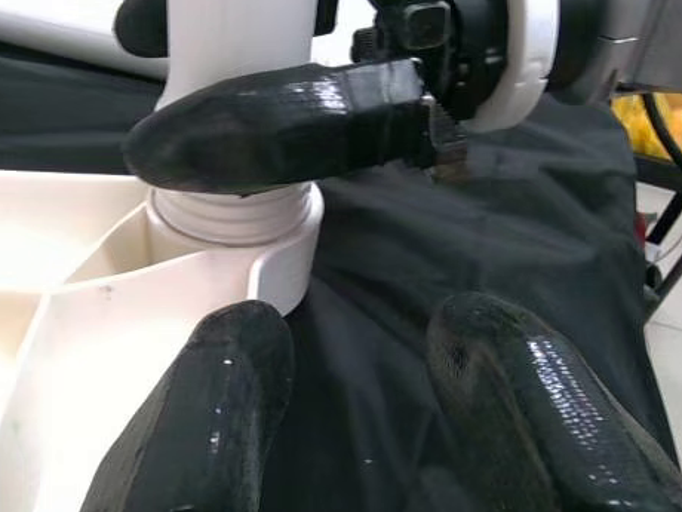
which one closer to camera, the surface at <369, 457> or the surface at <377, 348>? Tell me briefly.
Closer: the surface at <369, 457>
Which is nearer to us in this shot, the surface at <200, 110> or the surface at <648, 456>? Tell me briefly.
The surface at <648, 456> is nearer.
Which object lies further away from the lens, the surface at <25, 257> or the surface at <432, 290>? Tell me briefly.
The surface at <432, 290> is the farther one.
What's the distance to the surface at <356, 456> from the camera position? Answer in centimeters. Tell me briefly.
I'd say 17.6 cm.
